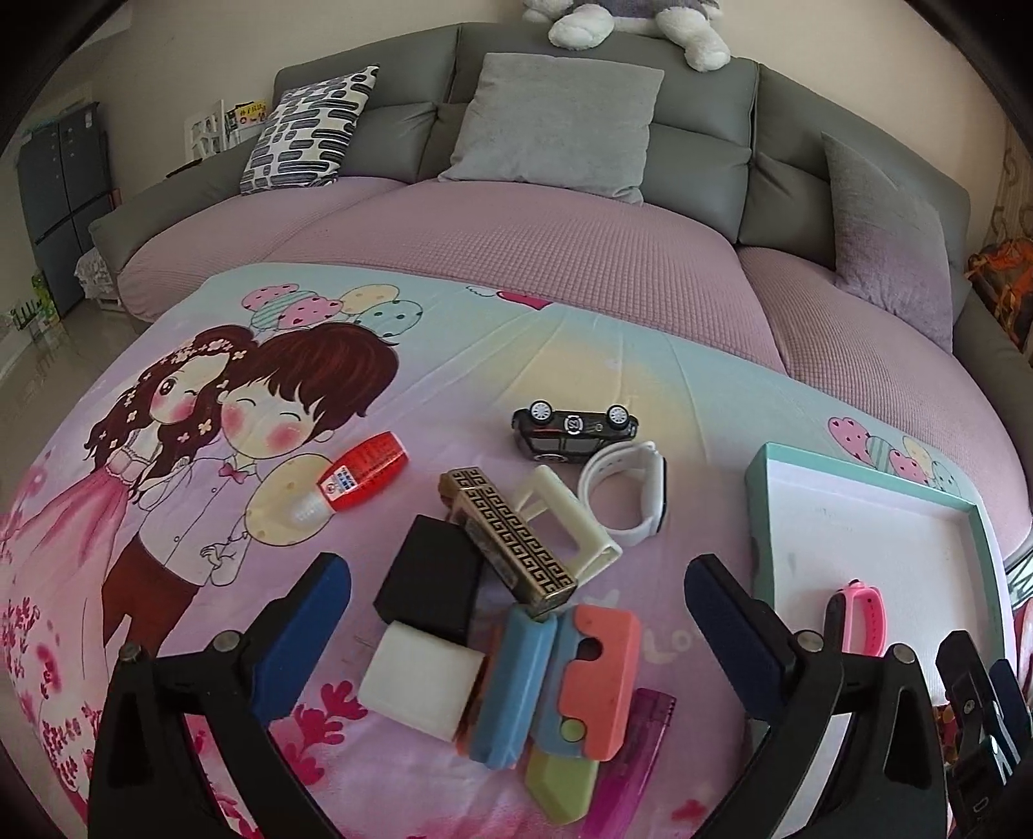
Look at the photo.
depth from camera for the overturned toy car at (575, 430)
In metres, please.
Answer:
Looks like 0.217 metres.
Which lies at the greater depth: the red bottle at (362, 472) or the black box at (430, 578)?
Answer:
Farther: the red bottle
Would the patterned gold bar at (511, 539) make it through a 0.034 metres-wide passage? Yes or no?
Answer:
yes
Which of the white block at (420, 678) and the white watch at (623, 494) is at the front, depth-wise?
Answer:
the white block
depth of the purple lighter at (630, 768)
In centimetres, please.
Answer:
It's about 12.2 centimetres away.
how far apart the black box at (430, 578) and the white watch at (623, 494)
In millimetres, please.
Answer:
120 millimetres
